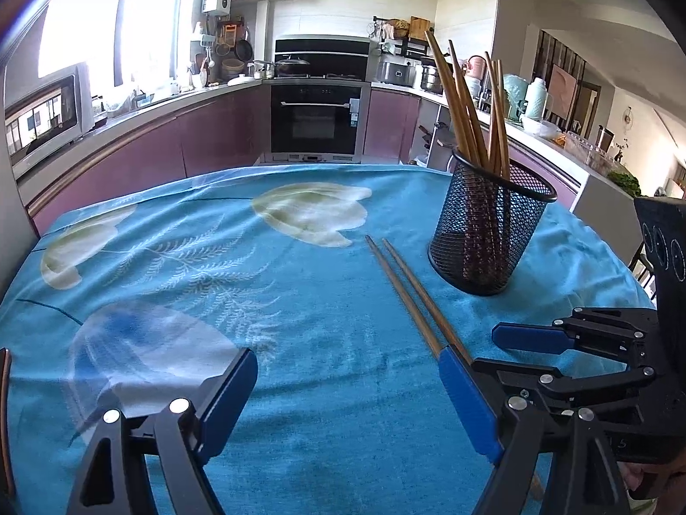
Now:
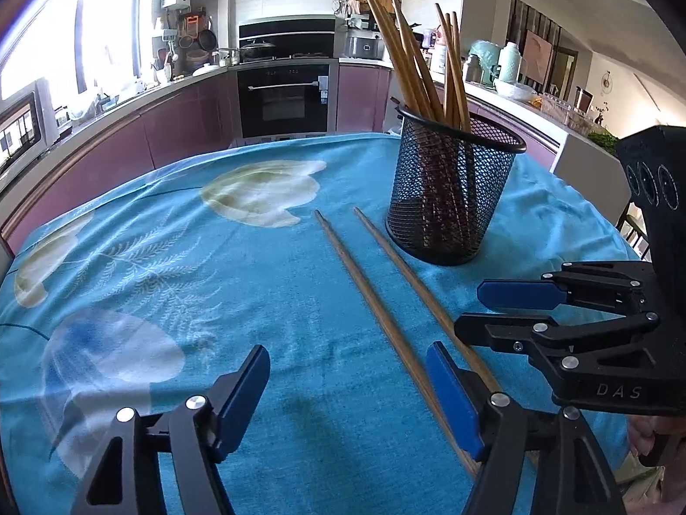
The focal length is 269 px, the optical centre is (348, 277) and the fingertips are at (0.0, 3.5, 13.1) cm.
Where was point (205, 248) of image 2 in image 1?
[261, 258]
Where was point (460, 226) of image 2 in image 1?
[495, 261]
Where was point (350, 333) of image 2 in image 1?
[401, 348]
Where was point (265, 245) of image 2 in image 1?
[321, 262]
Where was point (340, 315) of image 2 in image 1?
[391, 331]
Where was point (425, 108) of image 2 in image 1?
[474, 153]
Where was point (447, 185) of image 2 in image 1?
[488, 225]
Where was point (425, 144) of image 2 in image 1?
[473, 188]
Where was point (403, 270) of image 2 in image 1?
[444, 296]
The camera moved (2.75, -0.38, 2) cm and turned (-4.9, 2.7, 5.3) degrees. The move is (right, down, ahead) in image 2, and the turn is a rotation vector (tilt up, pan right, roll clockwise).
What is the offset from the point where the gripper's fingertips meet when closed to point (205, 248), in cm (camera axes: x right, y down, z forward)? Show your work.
Same point in image 1: (261, 258)
Lens distortion: too large to triangulate
Depth ~ 18.5 cm
Right of the camera ~ -11.0 cm
Down from the camera ~ -2.2 cm
From the fingertips = (right, down, depth) - fingertips = (-11.0, -2.2, 18.5) - (0.0, 3.5, 13.1) = (-11.0, -5.7, 5.4) cm
If I closed now, would that point be between the fingertips? no
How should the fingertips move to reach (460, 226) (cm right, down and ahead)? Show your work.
Same point in image 1: (495, 261)
Lens distortion: too large to triangulate
Depth ~ 16.7 cm
Right of the camera ~ 7.5 cm
Down from the camera ~ -3.4 cm
From the fingertips = (right, down, depth) - fingertips = (7.5, -3.4, 16.7) - (0.0, 3.5, 13.1) = (7.5, -6.9, 3.6) cm
If I closed now, would that point be between the fingertips? no
